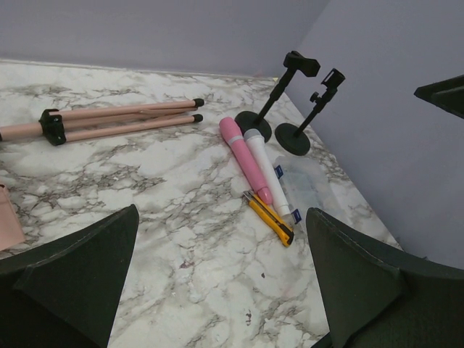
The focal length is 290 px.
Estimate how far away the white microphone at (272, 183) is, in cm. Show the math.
True span ≈ 22.9 cm
Edges: (249, 129), (287, 215)
Span in pixels = √((287 - 249)² + (215 - 129)²) = 94 px
Distance = focal length × true span / span in pixels = 290 × 22.9 / 94 = 70.6 cm
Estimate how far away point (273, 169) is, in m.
0.676
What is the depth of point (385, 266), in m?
0.074
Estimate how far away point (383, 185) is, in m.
0.828
